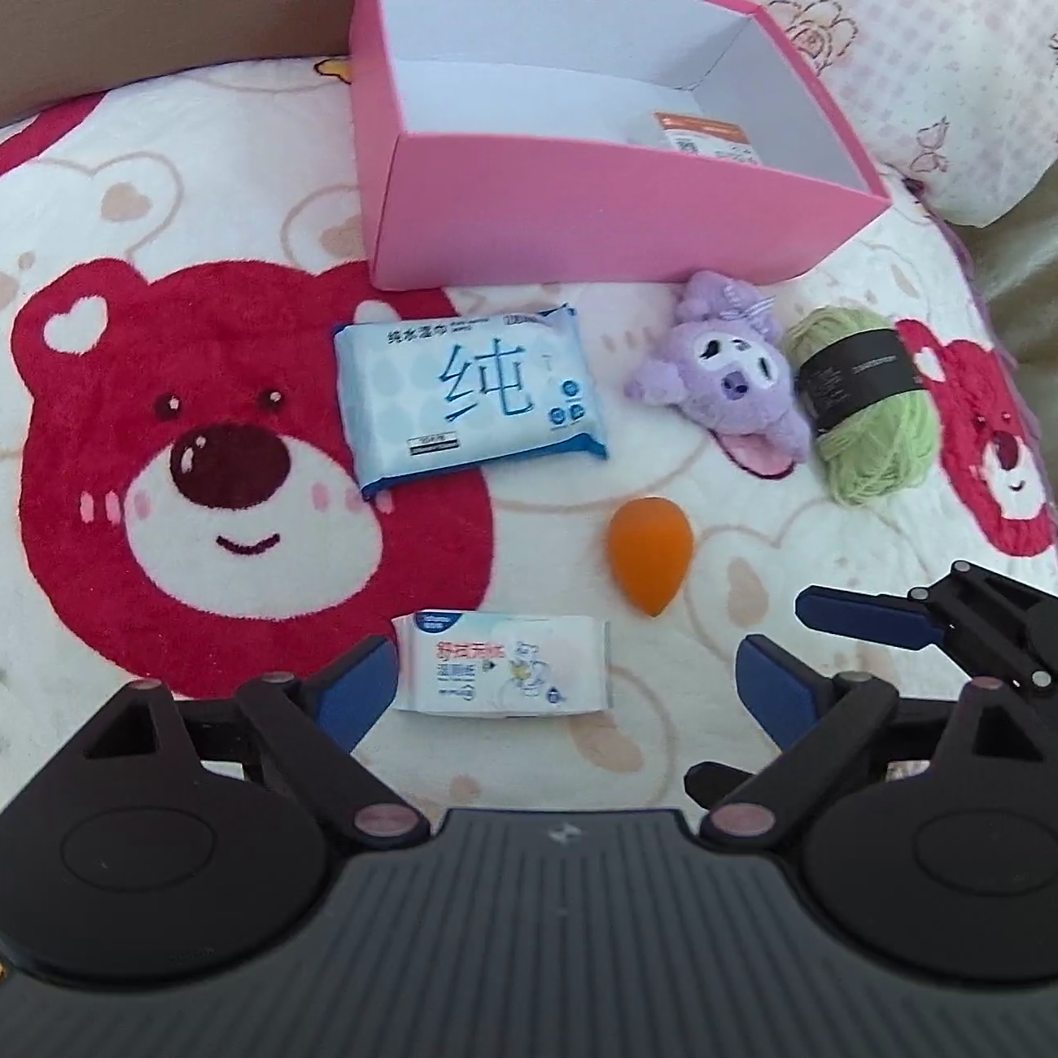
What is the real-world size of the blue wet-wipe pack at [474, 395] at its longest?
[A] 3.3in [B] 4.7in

B

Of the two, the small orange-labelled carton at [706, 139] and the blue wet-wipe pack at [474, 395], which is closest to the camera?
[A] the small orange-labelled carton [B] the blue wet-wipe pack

B

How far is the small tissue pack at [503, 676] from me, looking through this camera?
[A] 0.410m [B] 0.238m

B

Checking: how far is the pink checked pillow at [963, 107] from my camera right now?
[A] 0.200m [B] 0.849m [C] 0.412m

C

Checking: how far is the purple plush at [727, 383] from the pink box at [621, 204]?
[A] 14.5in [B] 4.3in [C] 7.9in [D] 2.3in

B

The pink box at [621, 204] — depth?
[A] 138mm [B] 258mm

B

